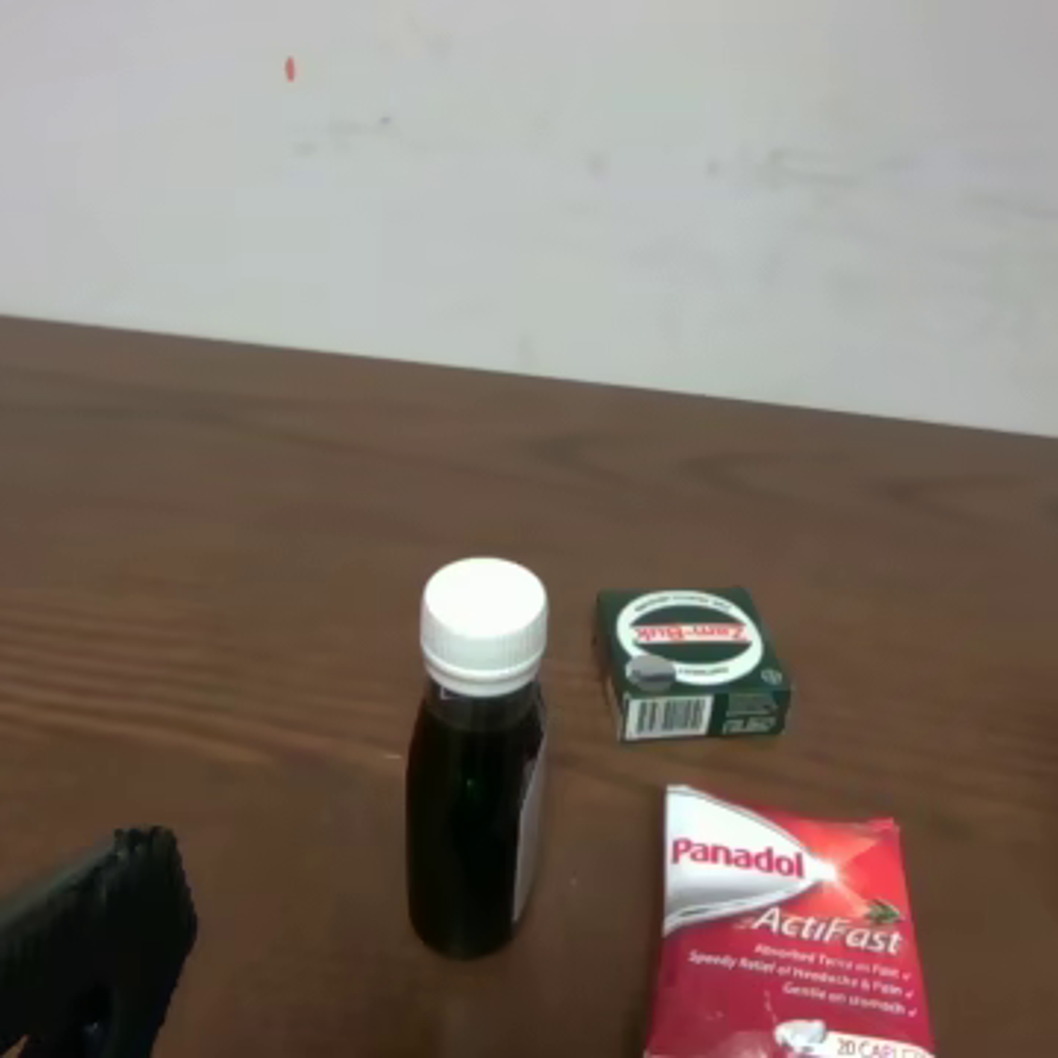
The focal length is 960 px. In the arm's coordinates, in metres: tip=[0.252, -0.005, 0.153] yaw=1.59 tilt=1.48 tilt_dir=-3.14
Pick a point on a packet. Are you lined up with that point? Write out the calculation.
Packet: at (792, 983)
Going straight down, the gripper lands: below the image
Gap right in the image ~ 0.061 m
Gap up in the image ~ 0.079 m
Image right, in the arm's axes = (cos(yaw), sin(yaw)) = (cos(1.59), sin(1.59)) = (-0.019, 1.000)
Image up, in the arm's axes = (-sin(yaw), cos(yaw)) = (-1.000, -0.019)
Move = gap right * image right + gap up * image up = 0.061 * (-0.019, 1.000) + 0.079 * (-1.000, -0.019) = (-0.080, 0.059) m
New position = tip + move = (0.252, -0.005) + (-0.080, 0.059) = (0.172, 0.054) m
Length of the move = sqrt((-0.080)**2 + 0.059**2) = 0.099 m
Lined up (within 0.02 m)? 0.099 >= 0.02, so no
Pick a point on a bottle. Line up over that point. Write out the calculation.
Bottle: at (477, 747)
Going straight down, the gripper lands: below the image
Gap right in the image ~ -0.022 m
Gap up in the image ~ 0.105 m
Image right, in the arm's axes = (cos(yaw), sin(yaw)) = (cos(1.59), sin(1.59)) = (-0.019, 1.000)
Image up, in the arm's axes = (-sin(yaw), cos(yaw)) = (-1.000, -0.019)
Move = gap right * image right + gap up * image up = -0.022 * (-0.019, 1.000) + 0.105 * (-1.000, -0.019) = (-0.105, -0.024) m
New position = tip + move = (0.252, -0.005) + (-0.105, -0.024) = (0.147, -0.029) m
Length of the move = sqrt((-0.105)**2 + (-0.024)**2) = 0.108 m
Lined up already (within 0.02 m)? 0.108 >= 0.02, so no
